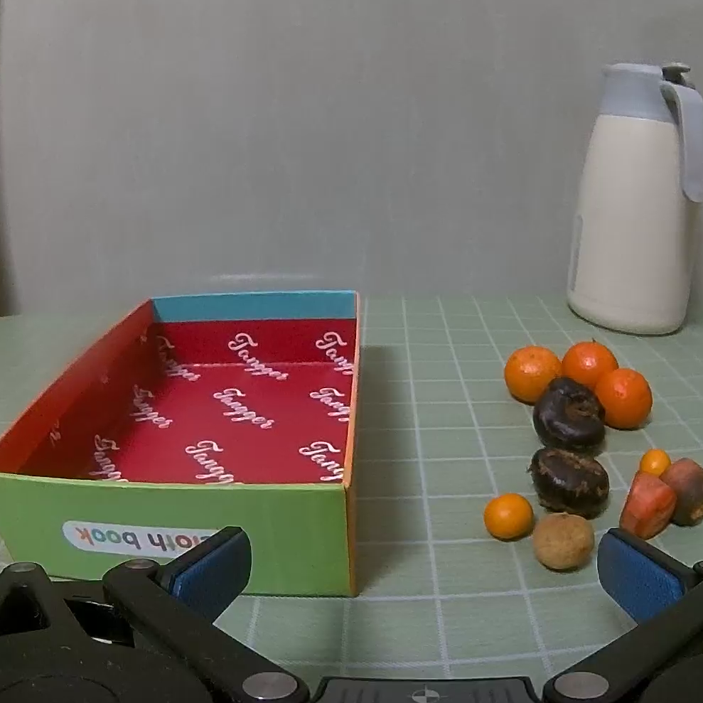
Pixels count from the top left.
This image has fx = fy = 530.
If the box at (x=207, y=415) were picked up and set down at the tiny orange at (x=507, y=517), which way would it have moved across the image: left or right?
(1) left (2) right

2

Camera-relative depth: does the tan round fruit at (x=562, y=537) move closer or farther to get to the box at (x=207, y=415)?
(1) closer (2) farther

2

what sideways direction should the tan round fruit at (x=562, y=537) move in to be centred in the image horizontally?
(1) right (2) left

2

